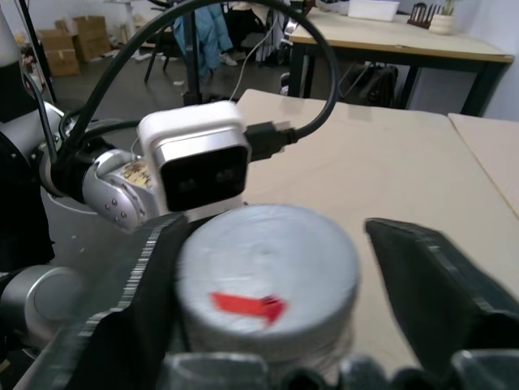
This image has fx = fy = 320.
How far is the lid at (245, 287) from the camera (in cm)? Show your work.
True span ≈ 4.4 cm
Edge pixels: (176, 279), (355, 301)
Span in pixels = √((355 - 176)² + (301 - 279)²) = 180 px
Depth = focal length × true span / span in pixels = 320 × 4.4 / 180 = 7.8 cm
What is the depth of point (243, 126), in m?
0.144
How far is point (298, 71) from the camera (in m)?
1.184
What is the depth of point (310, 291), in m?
0.075
